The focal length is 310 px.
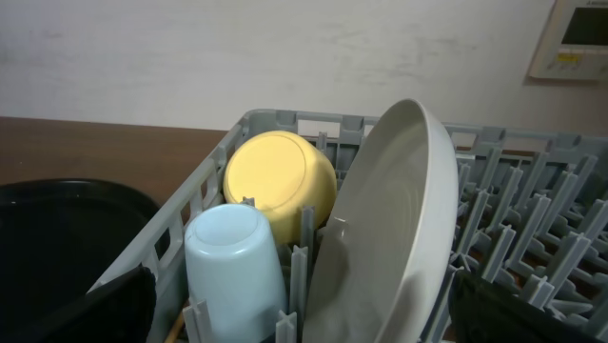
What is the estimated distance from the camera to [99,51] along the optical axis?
586 millimetres

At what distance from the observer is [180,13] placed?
542mm

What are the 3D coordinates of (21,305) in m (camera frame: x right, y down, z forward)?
(-0.249, 0.118, 0.268)

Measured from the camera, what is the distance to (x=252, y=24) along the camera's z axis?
539 millimetres

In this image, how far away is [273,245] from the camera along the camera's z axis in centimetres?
21.0

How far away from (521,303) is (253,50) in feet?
1.86

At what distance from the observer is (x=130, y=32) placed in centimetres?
56.5

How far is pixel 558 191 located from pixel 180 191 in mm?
435

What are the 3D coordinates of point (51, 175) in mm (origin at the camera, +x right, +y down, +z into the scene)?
(-384, 7, 462)

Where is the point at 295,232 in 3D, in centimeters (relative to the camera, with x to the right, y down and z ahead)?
(-0.8, 5.6, 28.5)

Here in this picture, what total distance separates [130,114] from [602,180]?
2.625 ft

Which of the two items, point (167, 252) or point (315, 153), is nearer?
point (167, 252)

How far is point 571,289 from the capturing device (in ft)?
0.95

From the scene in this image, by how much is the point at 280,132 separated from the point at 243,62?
0.31 metres

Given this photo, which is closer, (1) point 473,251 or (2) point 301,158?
(2) point 301,158

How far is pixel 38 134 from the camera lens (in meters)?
0.59

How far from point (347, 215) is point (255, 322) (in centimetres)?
12.1

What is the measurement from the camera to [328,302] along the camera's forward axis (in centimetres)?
26.1

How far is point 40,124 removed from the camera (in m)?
0.64

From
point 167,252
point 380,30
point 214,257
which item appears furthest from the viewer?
point 380,30

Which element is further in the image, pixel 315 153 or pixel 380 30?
pixel 380 30

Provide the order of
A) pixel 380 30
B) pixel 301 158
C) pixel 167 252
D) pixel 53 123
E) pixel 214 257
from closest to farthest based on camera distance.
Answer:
pixel 214 257 < pixel 167 252 < pixel 301 158 < pixel 380 30 < pixel 53 123

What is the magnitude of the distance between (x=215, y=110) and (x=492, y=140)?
1.598 feet
